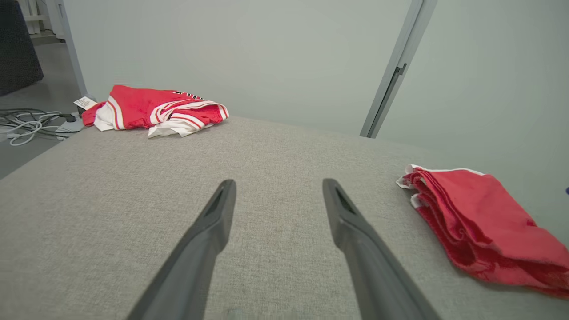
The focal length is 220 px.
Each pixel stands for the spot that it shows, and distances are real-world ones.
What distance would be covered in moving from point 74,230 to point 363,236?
9.78 inches

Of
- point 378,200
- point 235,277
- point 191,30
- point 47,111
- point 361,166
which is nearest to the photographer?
point 235,277

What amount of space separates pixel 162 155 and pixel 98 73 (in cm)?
67.3

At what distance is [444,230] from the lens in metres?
0.232

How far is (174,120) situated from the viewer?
1.155 feet

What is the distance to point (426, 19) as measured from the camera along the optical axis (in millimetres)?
590

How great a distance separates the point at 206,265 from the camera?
0.068 metres

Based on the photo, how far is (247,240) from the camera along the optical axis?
0.679 feet

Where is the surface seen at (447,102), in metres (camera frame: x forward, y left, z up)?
(0.714, -0.544, 0.228)

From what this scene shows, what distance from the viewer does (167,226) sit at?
20.7 centimetres

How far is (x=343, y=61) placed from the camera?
0.653 m

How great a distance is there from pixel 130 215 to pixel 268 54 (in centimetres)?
59.9

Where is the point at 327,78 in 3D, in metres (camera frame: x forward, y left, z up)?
(0.683, -0.134, 0.289)

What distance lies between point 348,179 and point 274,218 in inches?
5.15

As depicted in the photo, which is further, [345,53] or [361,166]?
[345,53]

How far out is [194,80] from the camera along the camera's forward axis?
0.701 m

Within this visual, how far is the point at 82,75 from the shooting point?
27.58 inches

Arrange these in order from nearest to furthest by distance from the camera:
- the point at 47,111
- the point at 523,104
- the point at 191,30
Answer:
1. the point at 191,30
2. the point at 523,104
3. the point at 47,111

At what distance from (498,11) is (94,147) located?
0.990 metres

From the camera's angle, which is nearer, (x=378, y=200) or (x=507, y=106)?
(x=378, y=200)

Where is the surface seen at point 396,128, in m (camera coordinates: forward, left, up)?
(0.783, -0.403, 0.150)

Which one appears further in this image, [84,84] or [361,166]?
[84,84]

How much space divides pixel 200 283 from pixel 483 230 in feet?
0.830
